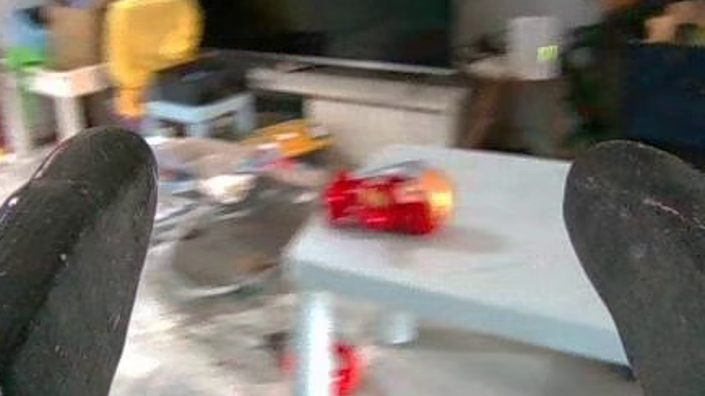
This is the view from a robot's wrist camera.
1. Quick one: is the wrapper near (x=389, y=198) under 5.9 inches wide? Write 1 for yes and 0 for no.
1
2. How far back from the lens is the wrapper near (x=389, y=198)?
39.3 inches
3. What is the longest dimension of the wrapper near (x=389, y=198)?
7.9 inches
